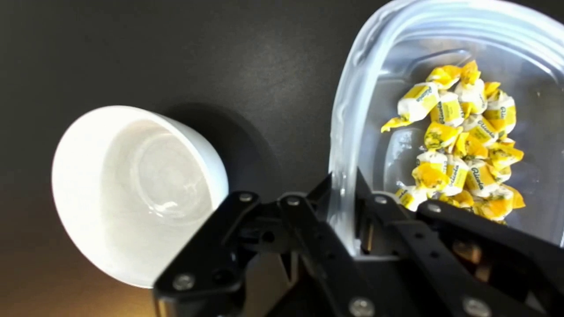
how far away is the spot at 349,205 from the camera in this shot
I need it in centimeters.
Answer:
12.5 centimetres
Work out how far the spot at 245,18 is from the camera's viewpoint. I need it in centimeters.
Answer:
29.3 centimetres
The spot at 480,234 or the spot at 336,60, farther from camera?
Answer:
the spot at 336,60
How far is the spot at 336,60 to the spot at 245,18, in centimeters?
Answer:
9.2 centimetres
